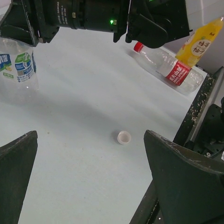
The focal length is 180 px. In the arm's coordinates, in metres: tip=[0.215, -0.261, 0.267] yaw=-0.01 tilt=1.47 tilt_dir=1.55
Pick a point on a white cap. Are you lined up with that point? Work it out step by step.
White cap: pixel (124, 137)
Spot straight below the gripper: (71, 193)
Gap right in the picture ≈ 0.119 m
Gap up in the picture ≈ 0.129 m
Picture right, in the arm's axes = (cos(yaw), sin(yaw)) = (cos(-0.01), sin(-0.01)) = (1.000, -0.010)
Picture up, in the arm's axes = (-sin(yaw), cos(yaw)) = (0.010, 1.000)
Move = gap right · picture right + gap up · picture up = 0.119 · (1.000, -0.010) + 0.129 · (0.010, 1.000) = (0.120, 0.128) m
Target = tip + move = (0.215, -0.261) + (0.120, 0.128) = (0.335, -0.133) m
Length of the move = √(0.120² + 0.128²) = 0.175 m
Lined up (within 0.02 m)? 0.175 ≥ 0.02, so no
